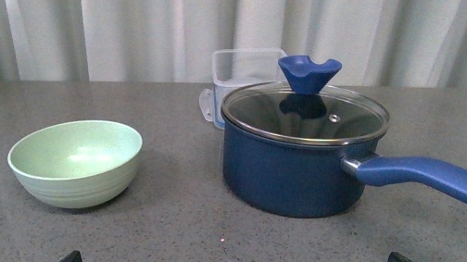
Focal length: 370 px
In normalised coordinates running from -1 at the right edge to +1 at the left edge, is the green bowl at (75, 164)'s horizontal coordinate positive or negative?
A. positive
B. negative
A. positive
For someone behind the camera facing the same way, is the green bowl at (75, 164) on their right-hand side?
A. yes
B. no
B. no
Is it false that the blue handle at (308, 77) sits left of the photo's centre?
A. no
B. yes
B. yes
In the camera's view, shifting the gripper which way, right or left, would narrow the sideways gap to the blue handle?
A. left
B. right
B. right
